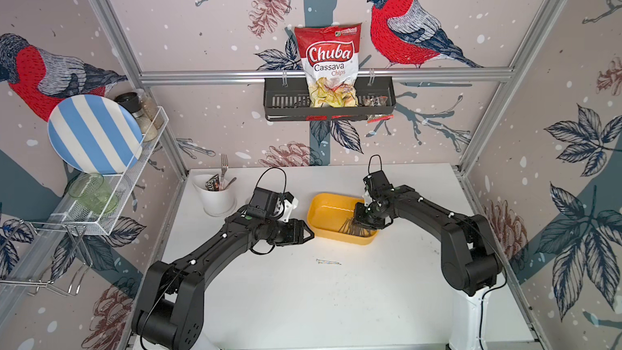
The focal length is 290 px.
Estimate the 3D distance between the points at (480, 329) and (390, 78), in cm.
72.3
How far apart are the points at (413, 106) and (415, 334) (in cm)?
77.2
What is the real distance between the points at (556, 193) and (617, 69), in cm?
31.8
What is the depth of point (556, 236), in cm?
82.1
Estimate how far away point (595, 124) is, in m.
0.697
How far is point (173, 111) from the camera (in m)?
1.072
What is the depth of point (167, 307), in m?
0.479
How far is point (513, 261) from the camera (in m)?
0.992
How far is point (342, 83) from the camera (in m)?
0.876
